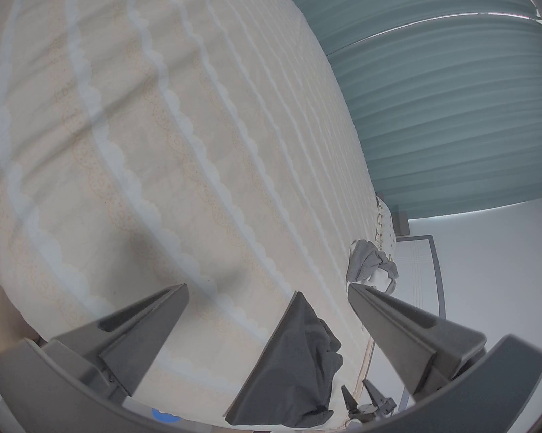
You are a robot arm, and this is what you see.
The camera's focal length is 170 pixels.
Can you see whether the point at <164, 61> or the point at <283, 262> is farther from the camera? point at <283, 262>
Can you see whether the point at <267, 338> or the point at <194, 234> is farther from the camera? point at <267, 338>
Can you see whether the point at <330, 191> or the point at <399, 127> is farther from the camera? point at <399, 127>
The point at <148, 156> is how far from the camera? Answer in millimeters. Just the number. 121
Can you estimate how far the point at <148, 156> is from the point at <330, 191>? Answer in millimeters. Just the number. 407
